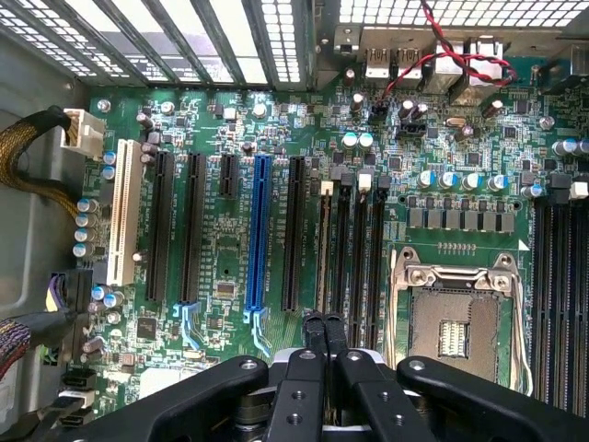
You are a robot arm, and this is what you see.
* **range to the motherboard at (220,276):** 22.1 cm
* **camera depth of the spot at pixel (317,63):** 21.7 cm
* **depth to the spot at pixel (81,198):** 22.7 cm
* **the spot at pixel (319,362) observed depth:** 10.7 cm
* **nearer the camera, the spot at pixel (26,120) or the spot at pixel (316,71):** The spot at pixel (26,120)
